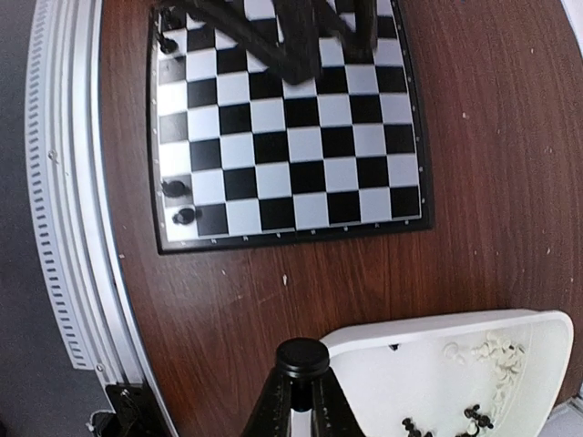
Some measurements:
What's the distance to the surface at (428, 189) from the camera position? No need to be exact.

30 cm

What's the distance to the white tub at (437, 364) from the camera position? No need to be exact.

33 cm

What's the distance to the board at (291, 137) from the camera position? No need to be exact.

29 cm

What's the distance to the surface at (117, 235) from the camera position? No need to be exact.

30 cm

